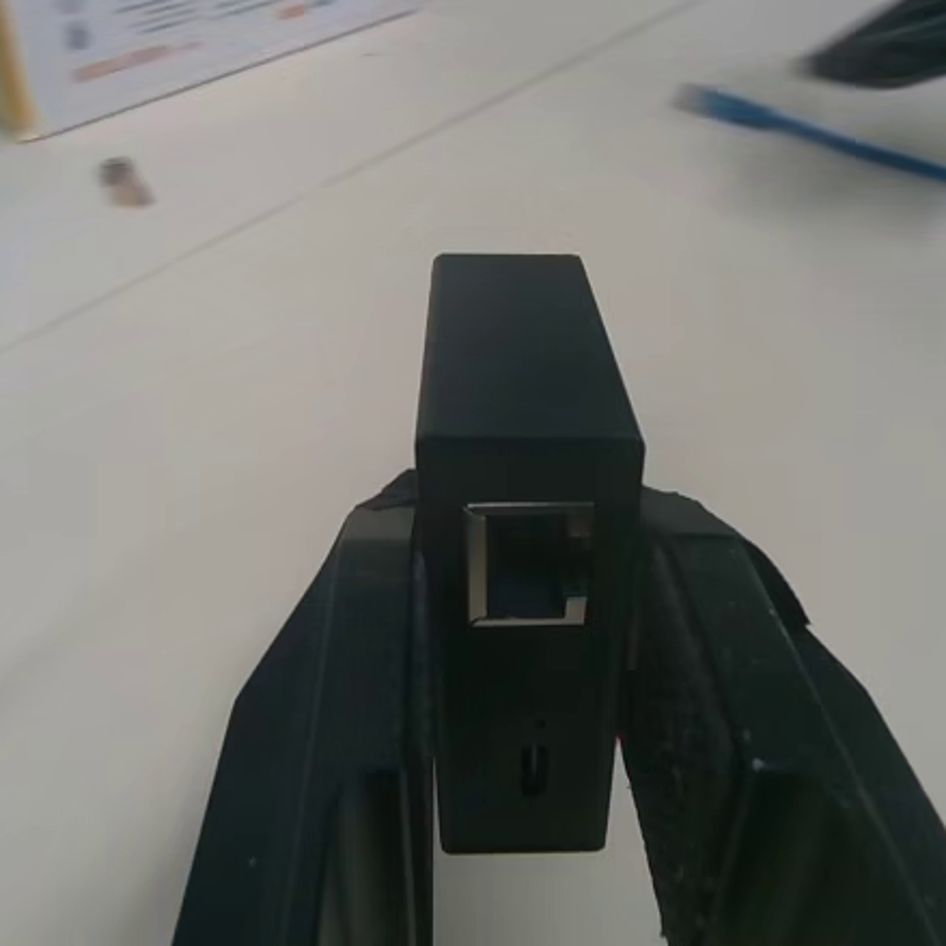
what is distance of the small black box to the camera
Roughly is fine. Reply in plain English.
Its depth is about 7 centimeters.
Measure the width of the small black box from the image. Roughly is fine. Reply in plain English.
Probably around 2 centimeters.
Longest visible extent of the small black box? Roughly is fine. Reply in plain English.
7 centimeters or so.
